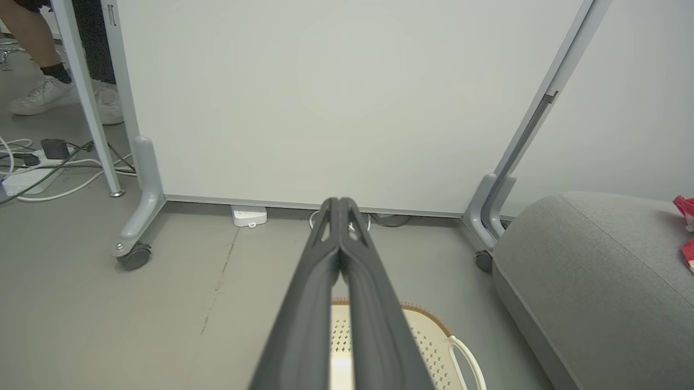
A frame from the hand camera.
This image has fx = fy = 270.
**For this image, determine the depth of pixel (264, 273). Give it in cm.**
65.8 cm

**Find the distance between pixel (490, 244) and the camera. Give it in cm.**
80.0 cm

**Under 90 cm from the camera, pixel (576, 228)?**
yes

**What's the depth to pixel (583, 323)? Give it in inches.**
17.0 in

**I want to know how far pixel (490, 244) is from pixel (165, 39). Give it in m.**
0.968 m

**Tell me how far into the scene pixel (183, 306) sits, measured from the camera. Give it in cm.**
55.2 cm

